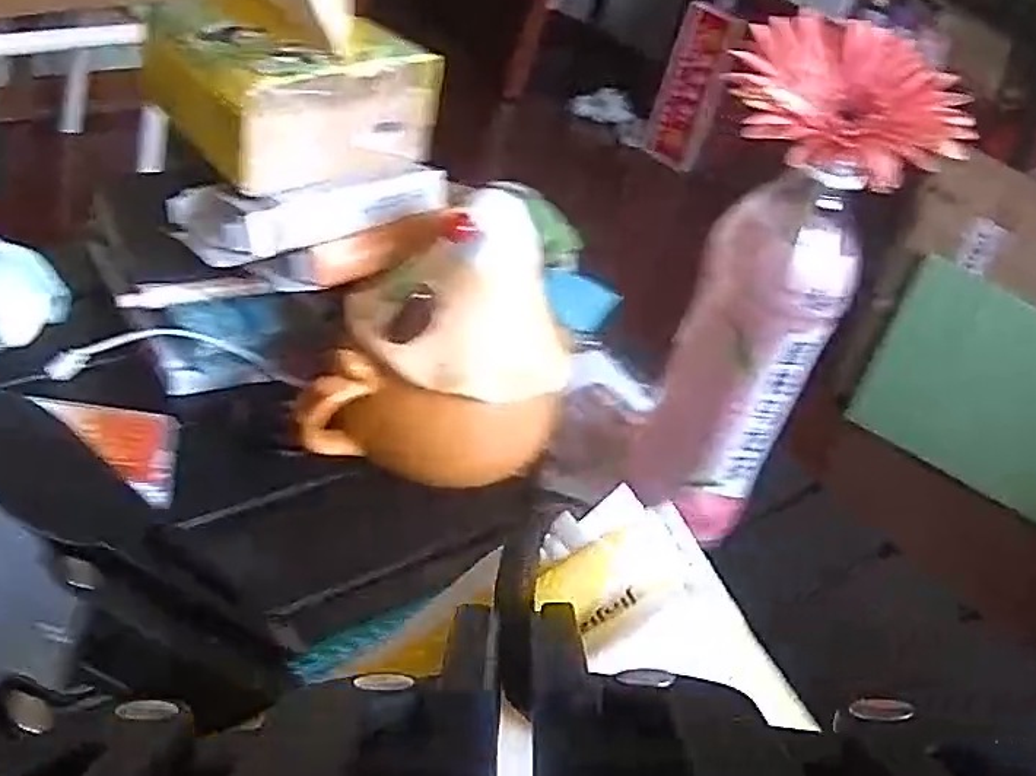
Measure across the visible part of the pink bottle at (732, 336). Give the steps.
True size ≈ 6.2 cm
Opposite edges: (685, 319), (813, 367)
Size in pixels = sqrt((813 - 685)^2 + (367 - 319)^2) = 137 px
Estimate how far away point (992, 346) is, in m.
1.570
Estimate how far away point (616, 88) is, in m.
2.568
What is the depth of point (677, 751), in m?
0.084
